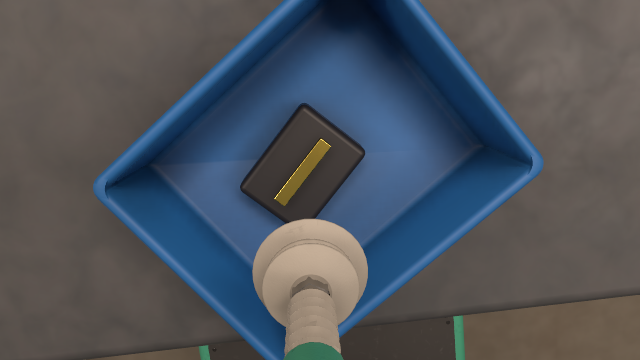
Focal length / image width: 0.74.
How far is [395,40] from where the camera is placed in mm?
356

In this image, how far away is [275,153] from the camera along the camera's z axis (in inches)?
13.54

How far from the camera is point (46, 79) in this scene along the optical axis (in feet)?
1.184

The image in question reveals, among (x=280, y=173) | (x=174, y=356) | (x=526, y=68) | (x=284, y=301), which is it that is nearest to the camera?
(x=284, y=301)

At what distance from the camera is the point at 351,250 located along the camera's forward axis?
7.19 inches

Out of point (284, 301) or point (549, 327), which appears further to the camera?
point (549, 327)

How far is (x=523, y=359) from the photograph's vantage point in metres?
1.275

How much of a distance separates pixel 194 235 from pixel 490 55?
0.260m

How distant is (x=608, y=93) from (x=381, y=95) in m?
0.180

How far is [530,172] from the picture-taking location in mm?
295

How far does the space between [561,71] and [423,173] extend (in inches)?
5.18

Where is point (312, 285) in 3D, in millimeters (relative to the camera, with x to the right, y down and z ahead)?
(-3, 36, 163)

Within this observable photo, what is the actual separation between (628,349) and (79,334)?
54.46 inches

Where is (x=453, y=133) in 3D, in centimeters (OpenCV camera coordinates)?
(10.4, -3.6, 37.3)

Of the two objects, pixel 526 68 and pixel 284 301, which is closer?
pixel 284 301

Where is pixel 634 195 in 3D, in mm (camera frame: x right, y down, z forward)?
(259, 13, 395)

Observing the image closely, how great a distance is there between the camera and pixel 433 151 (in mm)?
376

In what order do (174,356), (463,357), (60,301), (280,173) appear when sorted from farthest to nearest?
(174,356), (463,357), (60,301), (280,173)

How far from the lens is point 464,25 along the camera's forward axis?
362 mm

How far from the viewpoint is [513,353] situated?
127.0 cm

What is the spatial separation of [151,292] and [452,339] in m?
0.744

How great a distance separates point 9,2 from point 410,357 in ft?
2.957
